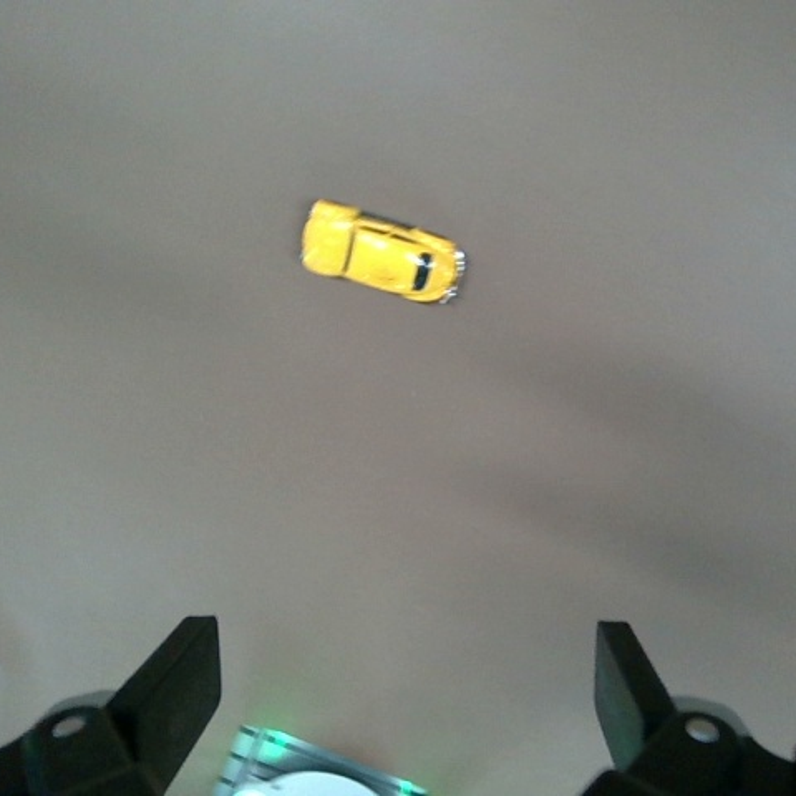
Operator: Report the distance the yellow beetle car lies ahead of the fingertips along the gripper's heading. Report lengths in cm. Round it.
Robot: In the gripper's forward direction, the gap from the tips to the yellow beetle car measures 26 cm.
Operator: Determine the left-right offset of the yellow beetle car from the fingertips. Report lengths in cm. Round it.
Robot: Relative to the jaws, the side-to-side position of the yellow beetle car is 4 cm left.
